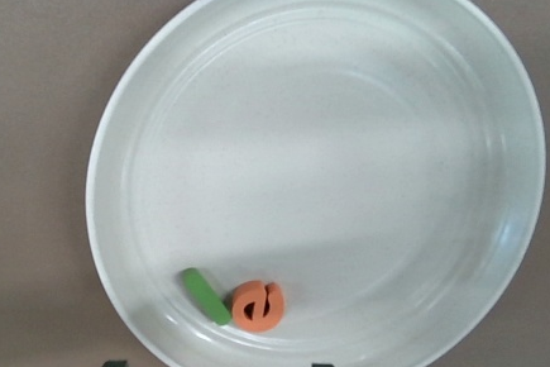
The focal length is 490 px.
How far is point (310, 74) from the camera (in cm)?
20.8
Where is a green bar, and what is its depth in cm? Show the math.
Location: (202, 292)
Opposite edges: (184, 270), (225, 323)
Apparent size = √((225 - 184)² + (323 - 270)²) = 67 px
True size ≈ 3.3 cm
Depth = focal length · true size / apparent size = 490 · 3.3 / 67 = 24.1 cm
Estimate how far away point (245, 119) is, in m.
0.211
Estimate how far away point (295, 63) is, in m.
0.205
